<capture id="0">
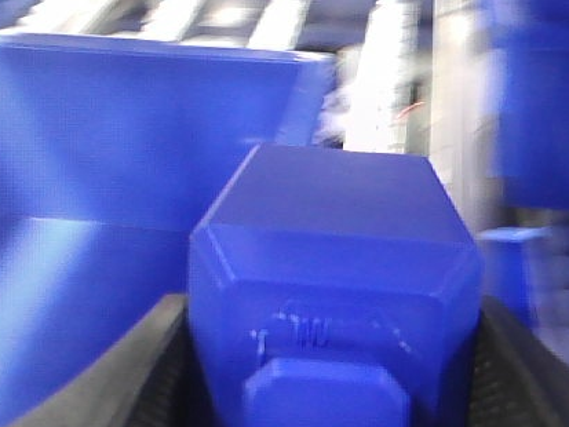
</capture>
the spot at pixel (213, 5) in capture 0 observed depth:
39.0 in
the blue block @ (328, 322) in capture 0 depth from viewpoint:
3.9 in
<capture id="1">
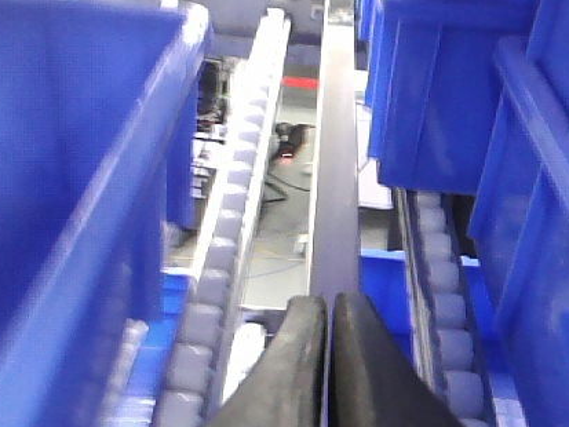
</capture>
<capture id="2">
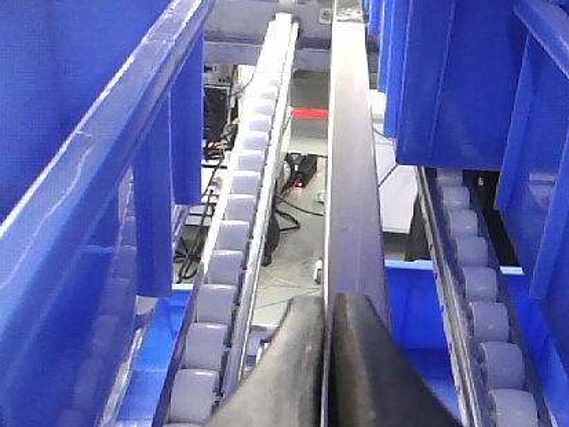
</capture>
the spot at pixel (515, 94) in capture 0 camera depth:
19.3 in
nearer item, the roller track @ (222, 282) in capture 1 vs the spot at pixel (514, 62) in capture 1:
The spot at pixel (514, 62) in capture 1
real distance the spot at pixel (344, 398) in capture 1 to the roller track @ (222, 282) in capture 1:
16.4 in
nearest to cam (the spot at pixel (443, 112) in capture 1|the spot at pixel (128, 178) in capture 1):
The spot at pixel (128, 178) in capture 1
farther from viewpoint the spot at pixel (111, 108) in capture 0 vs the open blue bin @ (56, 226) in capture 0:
The open blue bin @ (56, 226) in capture 0
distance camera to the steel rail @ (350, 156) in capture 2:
21.3 in
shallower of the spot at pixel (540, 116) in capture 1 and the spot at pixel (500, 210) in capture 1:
The spot at pixel (540, 116) in capture 1
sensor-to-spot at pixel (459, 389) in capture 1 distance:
17.0 in
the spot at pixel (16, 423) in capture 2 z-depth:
8.1 in
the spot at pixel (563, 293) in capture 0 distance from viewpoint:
20.0 in
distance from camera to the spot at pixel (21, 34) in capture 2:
18.1 in
